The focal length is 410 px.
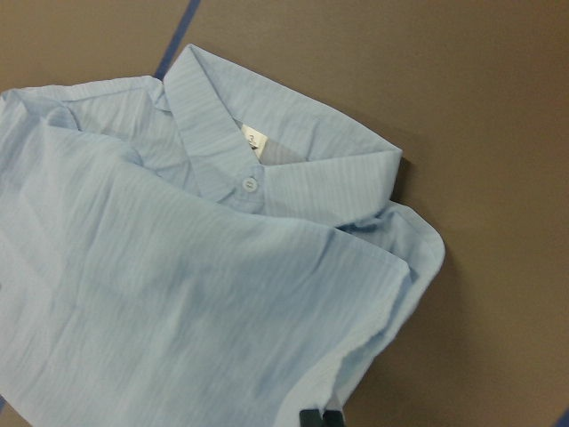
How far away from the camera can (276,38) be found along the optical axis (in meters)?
0.322

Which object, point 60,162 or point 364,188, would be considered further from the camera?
point 60,162

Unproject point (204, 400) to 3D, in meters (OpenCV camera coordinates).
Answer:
(-0.068, 0.158, 0.345)

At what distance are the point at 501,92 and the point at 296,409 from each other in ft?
0.781

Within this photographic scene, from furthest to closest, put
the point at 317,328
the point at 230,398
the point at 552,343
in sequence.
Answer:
the point at 230,398 → the point at 317,328 → the point at 552,343

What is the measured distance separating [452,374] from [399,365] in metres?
0.035

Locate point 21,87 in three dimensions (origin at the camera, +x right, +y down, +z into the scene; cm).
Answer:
(-27.3, -12.9, 42.4)

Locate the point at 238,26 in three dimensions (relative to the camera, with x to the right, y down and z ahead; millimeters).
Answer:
(-38, -151, 333)

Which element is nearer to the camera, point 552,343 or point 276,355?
point 552,343

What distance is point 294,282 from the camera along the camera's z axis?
31.3 centimetres

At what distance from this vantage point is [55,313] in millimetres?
406

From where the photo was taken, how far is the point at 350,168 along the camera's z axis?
0.990 ft

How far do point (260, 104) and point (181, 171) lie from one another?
9.0cm

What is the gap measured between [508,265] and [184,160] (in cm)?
26.0

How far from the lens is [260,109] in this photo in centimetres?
32.9

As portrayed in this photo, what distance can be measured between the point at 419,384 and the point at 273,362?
10.9cm

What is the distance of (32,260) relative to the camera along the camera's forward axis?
0.416 metres

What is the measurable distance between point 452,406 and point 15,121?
18.84 inches

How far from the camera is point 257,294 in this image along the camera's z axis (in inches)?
12.80

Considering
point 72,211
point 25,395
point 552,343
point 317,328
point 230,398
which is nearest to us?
point 552,343

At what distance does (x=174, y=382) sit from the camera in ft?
1.168

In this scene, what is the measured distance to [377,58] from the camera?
29.7cm

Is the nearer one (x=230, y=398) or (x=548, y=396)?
(x=548, y=396)
